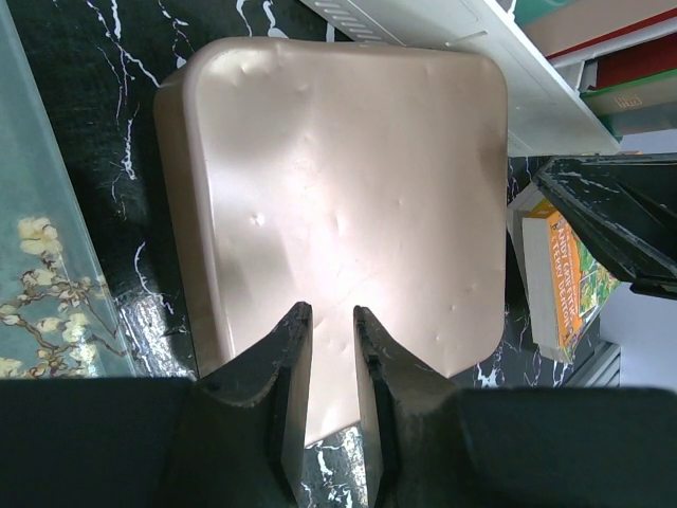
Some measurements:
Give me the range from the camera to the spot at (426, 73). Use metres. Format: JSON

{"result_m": 0.197}

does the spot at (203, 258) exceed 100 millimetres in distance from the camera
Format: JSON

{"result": true}

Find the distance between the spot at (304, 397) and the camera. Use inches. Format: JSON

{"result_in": 4.3}

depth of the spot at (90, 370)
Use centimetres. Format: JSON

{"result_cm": 18.9}

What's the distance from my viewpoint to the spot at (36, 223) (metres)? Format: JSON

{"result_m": 0.168}

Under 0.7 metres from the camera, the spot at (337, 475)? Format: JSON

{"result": true}

